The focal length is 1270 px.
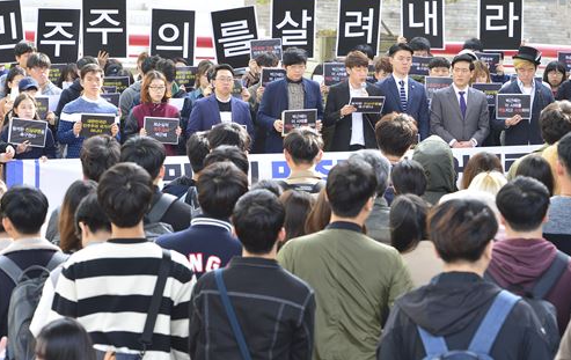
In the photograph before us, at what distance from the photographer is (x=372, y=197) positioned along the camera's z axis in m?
5.81

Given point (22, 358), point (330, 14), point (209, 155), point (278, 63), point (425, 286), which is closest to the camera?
point (425, 286)

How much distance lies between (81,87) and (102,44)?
7.14 ft

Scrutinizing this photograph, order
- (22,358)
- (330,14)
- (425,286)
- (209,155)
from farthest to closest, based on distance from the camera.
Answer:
(330,14) → (209,155) → (22,358) → (425,286)

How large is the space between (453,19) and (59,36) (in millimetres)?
32395

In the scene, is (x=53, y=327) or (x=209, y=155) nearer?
(x=53, y=327)

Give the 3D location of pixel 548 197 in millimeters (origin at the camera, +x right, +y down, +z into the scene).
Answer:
(1152, 76, 5534)

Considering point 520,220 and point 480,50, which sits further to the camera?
point 480,50

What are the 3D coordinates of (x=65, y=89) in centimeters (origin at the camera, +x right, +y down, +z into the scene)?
(-236, -97, 1359)

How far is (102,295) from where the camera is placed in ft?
18.1

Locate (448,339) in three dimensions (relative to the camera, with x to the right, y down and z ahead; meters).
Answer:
(0.59, 0.58, 4.57)

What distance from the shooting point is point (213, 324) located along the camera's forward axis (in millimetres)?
5369

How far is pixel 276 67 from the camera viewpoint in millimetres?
14187

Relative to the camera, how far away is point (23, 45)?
14.5 metres

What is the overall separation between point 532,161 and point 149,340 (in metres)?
2.54

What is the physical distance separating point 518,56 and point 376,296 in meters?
8.36

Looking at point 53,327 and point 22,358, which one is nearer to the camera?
point 53,327

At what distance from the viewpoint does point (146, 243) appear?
18.4 feet

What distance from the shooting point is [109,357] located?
17.9ft

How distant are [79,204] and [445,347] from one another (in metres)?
2.32

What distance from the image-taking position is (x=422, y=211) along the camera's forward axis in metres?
6.10

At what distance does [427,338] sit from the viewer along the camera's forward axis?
4.59 meters

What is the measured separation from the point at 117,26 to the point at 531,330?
38.5 ft
